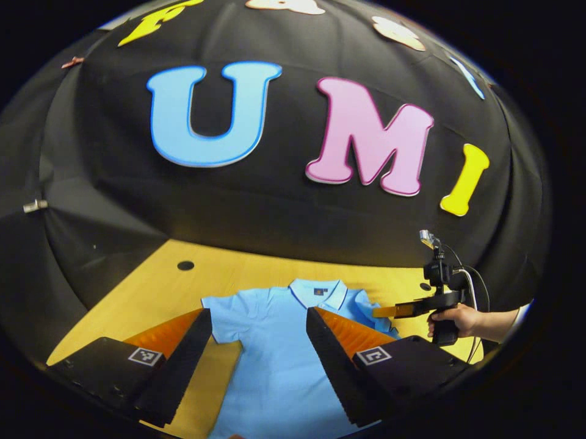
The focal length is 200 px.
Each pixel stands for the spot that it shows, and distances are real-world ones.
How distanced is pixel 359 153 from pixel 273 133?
0.687 feet

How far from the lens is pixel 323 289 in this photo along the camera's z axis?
21.34 inches

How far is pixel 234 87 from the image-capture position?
0.322 m

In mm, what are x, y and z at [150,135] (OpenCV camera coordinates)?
(-351, -252, 356)

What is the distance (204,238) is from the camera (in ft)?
1.938

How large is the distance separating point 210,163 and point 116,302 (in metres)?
0.490

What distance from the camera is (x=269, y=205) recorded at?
510mm

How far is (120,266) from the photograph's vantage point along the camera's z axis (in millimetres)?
482

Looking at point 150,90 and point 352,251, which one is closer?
point 150,90

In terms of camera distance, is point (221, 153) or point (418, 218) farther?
point (418, 218)

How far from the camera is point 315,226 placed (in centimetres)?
55.2

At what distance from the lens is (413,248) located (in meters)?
0.612

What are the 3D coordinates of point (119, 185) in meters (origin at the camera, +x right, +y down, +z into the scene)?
(-0.537, -0.128, 0.425)

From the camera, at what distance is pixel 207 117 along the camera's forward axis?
13.95 inches

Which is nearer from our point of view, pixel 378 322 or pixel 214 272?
pixel 378 322

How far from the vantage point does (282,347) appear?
0.318 meters

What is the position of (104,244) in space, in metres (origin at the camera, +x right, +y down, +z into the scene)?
(-0.658, 0.100, 0.445)

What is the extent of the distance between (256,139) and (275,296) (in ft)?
1.461

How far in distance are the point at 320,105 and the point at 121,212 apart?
2.362 ft

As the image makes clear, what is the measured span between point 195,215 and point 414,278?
2.778ft

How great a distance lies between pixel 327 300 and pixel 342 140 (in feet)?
1.512
